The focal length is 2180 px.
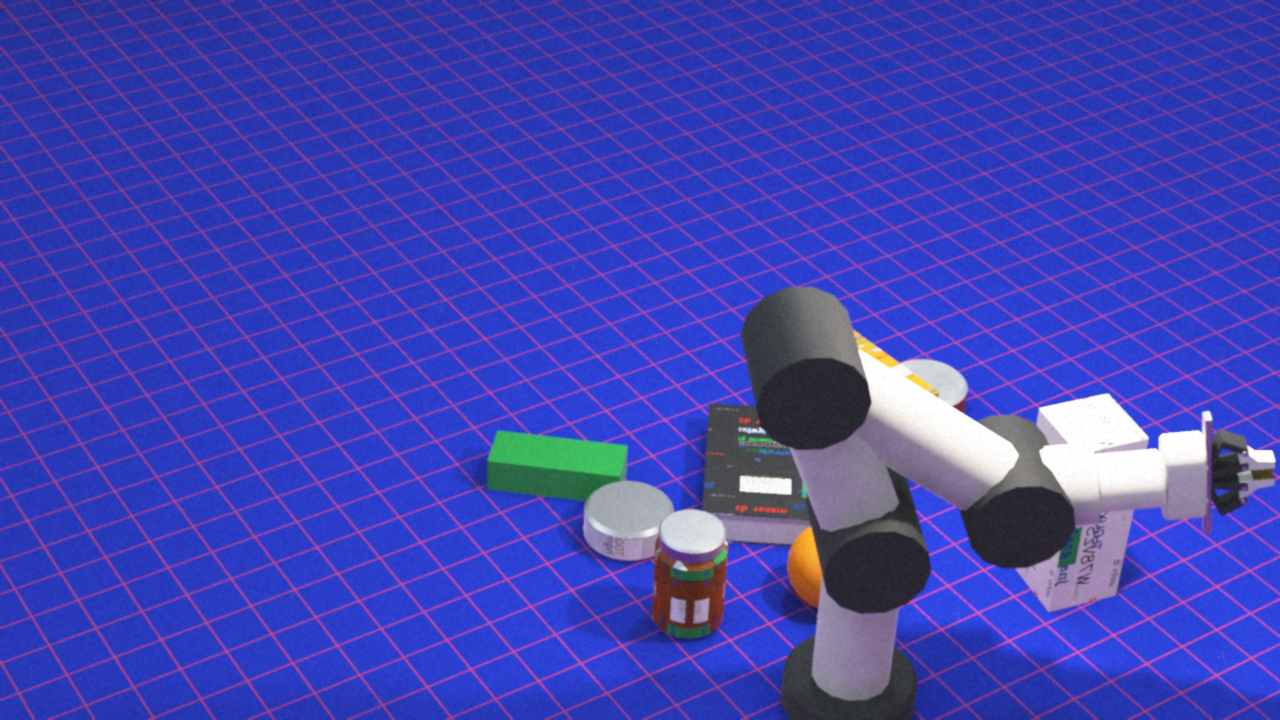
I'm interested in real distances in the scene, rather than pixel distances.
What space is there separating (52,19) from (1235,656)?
177.6 cm

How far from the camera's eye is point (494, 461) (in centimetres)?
211.3

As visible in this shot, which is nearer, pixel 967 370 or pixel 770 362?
pixel 770 362

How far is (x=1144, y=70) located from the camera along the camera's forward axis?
2.89 metres

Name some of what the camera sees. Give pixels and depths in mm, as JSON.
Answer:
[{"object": "jar", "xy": [689, 574], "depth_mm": 1917}, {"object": "block", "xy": [553, 465], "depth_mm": 2111}]

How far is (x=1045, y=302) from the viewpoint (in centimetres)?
243.4

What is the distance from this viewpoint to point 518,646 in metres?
1.95

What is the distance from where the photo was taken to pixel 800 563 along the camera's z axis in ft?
6.47

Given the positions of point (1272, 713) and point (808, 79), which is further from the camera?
point (808, 79)

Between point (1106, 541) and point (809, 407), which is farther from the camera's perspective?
point (1106, 541)

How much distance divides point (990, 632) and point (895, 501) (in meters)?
0.28

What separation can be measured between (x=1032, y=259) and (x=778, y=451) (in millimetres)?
524

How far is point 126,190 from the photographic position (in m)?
2.56

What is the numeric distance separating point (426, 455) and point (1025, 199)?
855 mm

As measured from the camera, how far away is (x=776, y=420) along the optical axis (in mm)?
1660

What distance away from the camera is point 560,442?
84.29 inches

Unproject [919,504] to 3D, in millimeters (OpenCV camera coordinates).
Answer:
(274, 141, 2136)

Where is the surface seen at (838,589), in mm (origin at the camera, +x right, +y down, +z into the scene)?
(161, 186, 1767)
